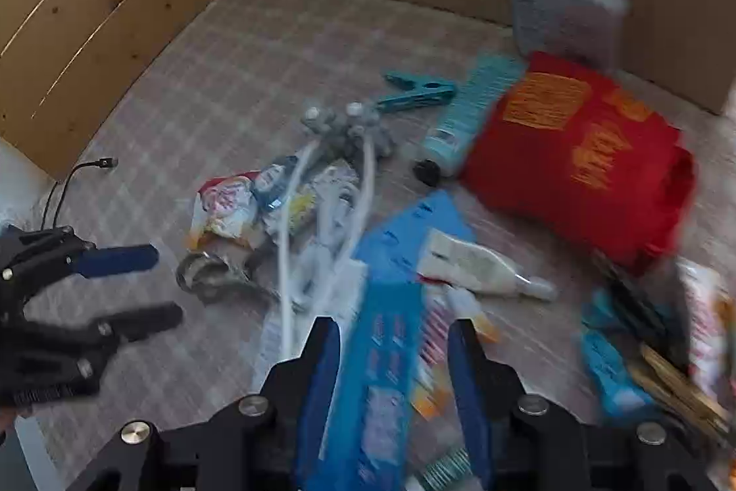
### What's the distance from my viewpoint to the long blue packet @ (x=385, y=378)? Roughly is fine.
The long blue packet @ (x=385, y=378) sits about 18 cm away.

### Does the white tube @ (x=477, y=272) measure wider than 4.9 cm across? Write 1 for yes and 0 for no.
0

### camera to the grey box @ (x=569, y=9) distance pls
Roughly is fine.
19 cm or so.

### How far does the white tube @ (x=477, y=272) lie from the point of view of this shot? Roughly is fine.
I'd say 19 cm.

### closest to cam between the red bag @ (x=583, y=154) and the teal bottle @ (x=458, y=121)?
Looks like the red bag.

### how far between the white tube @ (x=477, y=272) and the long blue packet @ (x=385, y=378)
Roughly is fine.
~7 cm

